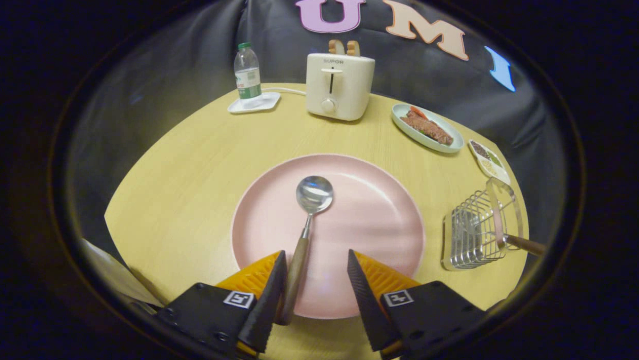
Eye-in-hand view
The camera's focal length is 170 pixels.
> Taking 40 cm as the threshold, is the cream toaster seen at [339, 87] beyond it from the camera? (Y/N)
N
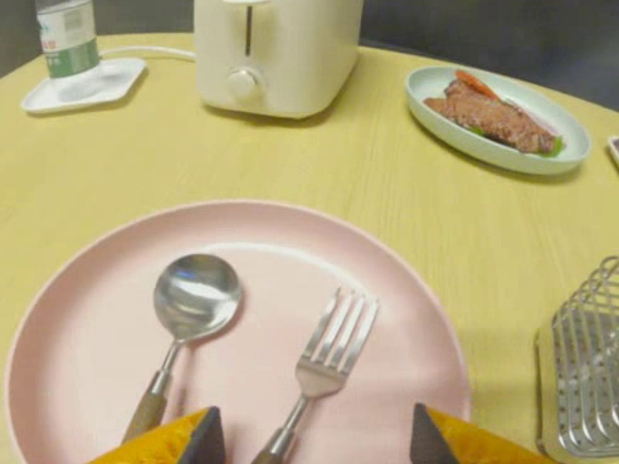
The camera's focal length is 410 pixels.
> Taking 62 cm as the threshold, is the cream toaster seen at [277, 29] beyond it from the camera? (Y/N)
N
